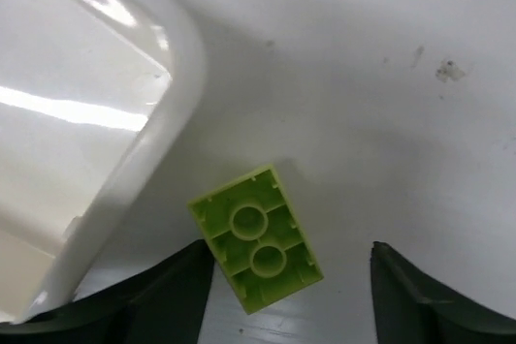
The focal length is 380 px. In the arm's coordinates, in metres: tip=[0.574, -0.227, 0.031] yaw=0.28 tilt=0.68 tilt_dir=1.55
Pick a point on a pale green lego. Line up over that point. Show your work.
Pale green lego: at (257, 238)
Spot straight below the gripper: (285, 250)
Error right in the image ~ -0.011 m
Error up in the image ~ 0.009 m
Image right, in the arm's axes = (cos(yaw), sin(yaw)) = (cos(0.28), sin(0.28)) = (0.961, 0.276)
Image up, in the arm's axes = (-sin(yaw), cos(yaw)) = (-0.276, 0.961)
Move = error right * image right + error up * image up = -0.011 * (0.961, 0.276) + 0.009 * (-0.276, 0.961) = (-0.013, 0.006) m
New position = tip + move = (0.574, -0.227) + (-0.013, 0.006) = (0.561, -0.221) m
Distance to move = sqrt((-0.013)**2 + 0.006**2) = 0.014 m
Already lined up (within 0.02 m)? 0.014 < 0.02, so yes
